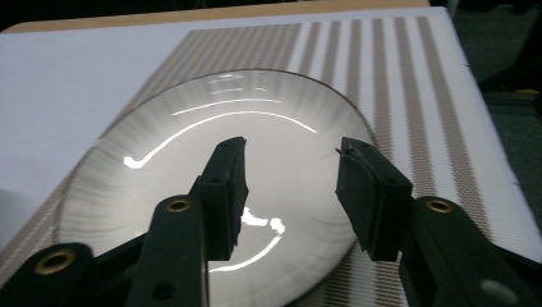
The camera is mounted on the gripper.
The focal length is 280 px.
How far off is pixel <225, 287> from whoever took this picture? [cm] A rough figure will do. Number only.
14
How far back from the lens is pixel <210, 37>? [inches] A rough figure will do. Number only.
13
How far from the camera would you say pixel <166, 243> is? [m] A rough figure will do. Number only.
0.06
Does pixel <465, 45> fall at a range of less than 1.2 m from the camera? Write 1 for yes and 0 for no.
0
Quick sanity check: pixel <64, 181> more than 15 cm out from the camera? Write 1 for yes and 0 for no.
1
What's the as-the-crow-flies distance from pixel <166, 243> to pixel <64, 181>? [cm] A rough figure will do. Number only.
21
